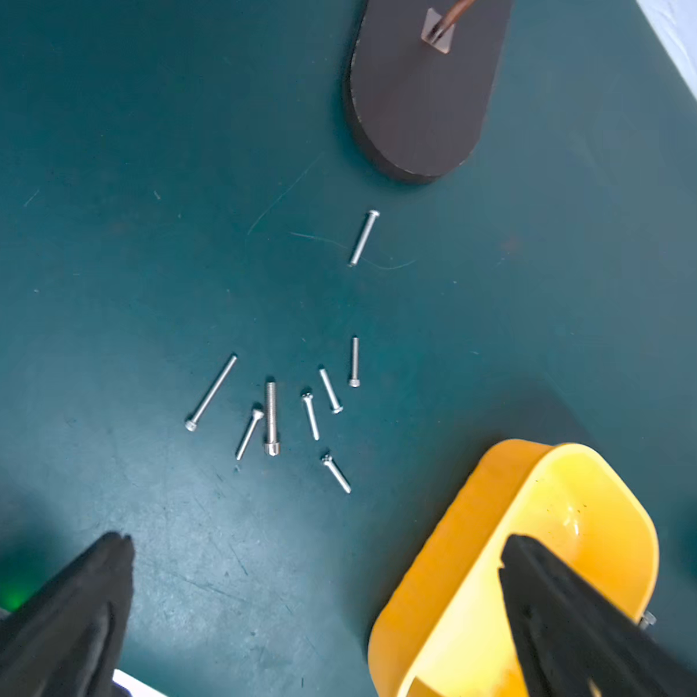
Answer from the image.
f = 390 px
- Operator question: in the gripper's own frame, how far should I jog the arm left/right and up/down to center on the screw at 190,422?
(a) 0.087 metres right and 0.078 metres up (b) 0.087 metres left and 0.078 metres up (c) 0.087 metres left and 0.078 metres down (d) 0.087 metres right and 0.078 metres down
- c
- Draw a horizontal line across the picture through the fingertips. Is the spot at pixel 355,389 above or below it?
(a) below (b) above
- b
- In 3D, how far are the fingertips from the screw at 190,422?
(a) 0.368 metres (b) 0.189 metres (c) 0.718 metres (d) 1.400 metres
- b
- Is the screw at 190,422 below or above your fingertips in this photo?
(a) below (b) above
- b
